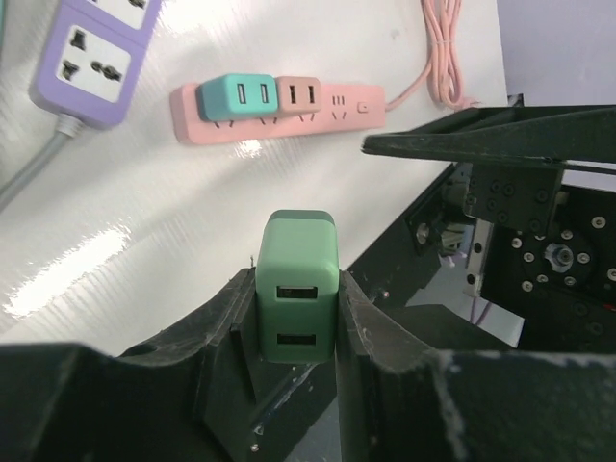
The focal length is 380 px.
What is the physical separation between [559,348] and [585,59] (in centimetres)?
62.2

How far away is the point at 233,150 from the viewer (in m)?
0.326

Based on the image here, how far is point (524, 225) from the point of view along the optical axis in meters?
0.189

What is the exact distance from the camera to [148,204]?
0.286m

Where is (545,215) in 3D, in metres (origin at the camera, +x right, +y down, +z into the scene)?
(0.112, -0.009, 0.179)

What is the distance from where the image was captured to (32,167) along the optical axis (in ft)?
0.757

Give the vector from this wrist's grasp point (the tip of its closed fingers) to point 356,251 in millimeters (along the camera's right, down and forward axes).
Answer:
(58, 4, 306)

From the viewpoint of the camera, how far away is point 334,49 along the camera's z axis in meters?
0.384

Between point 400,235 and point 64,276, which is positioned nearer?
point 64,276

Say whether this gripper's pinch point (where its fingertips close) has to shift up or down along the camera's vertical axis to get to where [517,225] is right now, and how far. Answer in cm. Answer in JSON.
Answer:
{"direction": "up", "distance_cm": 2.1}

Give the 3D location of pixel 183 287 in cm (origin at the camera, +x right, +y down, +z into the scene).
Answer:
(-10.8, 4.4, 31.5)

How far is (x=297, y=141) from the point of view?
371 millimetres

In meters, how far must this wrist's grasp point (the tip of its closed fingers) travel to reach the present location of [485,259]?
0.125

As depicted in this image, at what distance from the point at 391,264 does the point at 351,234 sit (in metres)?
0.093

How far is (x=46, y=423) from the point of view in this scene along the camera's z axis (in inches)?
1.16

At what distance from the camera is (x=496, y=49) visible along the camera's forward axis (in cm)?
61.6

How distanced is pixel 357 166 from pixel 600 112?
30.0 cm

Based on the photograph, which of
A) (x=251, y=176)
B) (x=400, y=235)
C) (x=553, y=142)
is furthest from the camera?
(x=400, y=235)

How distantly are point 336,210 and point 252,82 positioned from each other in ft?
0.657

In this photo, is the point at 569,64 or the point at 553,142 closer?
the point at 553,142

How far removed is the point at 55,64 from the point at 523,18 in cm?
68.5

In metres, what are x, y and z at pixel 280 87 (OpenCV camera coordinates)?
(-0.022, -0.103, 0.263)

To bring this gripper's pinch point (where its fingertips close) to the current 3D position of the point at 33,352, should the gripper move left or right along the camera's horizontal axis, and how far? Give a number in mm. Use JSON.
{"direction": "left", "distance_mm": 20}

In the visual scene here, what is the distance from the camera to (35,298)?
0.811ft

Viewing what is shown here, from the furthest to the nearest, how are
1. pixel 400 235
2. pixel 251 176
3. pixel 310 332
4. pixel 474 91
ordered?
pixel 474 91 > pixel 400 235 > pixel 251 176 > pixel 310 332

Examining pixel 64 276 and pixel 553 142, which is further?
pixel 64 276

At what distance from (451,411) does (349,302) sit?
0.255ft
